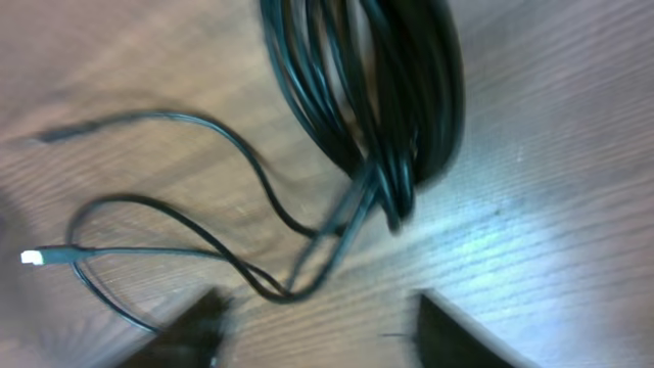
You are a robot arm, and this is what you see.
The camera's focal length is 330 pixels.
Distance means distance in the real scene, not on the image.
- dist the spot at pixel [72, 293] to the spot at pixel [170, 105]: 24 cm
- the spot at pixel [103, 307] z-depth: 30 cm
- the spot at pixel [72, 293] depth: 31 cm
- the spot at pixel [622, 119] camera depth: 14 cm
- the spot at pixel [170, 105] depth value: 19 cm
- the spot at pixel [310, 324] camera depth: 24 cm
